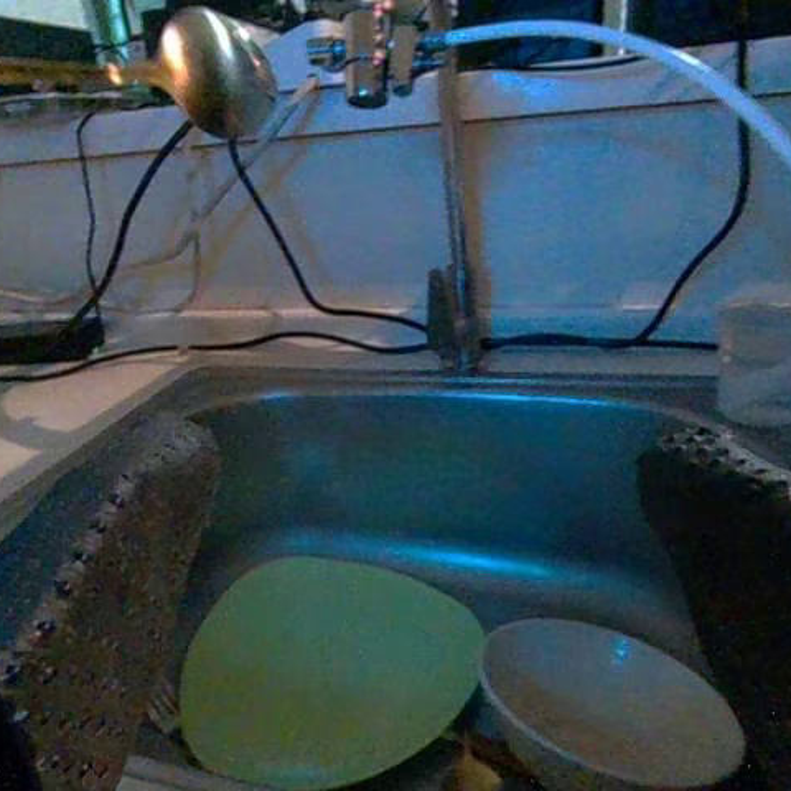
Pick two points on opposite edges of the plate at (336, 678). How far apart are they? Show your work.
Physical size: about 21.6 cm
Endpoints: (187, 651), (466, 702)
Size in pixels = sqrt((466 - 187)^2 + (702 - 651)^2) = 284 px
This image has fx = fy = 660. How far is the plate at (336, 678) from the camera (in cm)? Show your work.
Distance = focal length * physical size / size in pixels = 660 * 21.6 / 284 = 50.2 cm
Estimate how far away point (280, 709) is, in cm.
45.4
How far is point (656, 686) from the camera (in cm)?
42.4
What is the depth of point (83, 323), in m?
0.692
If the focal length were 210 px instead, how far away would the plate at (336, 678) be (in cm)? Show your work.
Distance = focal length * physical size / size in pixels = 210 * 21.6 / 284 = 16.0 cm
